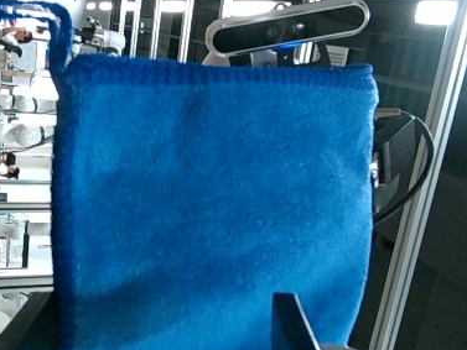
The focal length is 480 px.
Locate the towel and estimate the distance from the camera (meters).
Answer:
(215, 219), 0.167 meters

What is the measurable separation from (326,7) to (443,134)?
879mm

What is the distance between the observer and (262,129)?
0.565 ft

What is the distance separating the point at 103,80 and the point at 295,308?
0.088 m

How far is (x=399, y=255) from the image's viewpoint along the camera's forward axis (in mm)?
1163

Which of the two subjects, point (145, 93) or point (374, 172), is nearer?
point (145, 93)

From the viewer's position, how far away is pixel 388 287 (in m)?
1.197

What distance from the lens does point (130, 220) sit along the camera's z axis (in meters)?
0.150

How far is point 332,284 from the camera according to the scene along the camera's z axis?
198mm

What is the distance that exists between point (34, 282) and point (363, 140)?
1.692 metres

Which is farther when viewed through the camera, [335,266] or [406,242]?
[406,242]

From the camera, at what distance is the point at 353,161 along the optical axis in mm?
198

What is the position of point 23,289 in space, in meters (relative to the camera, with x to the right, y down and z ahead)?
(-0.731, 0.399, 1.628)

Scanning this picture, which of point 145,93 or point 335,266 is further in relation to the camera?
point 335,266

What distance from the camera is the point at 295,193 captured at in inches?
7.24

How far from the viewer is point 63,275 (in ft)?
0.470

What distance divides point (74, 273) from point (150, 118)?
52 millimetres

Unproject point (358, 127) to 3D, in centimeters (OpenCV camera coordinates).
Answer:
(5.0, -1.9, 19.7)
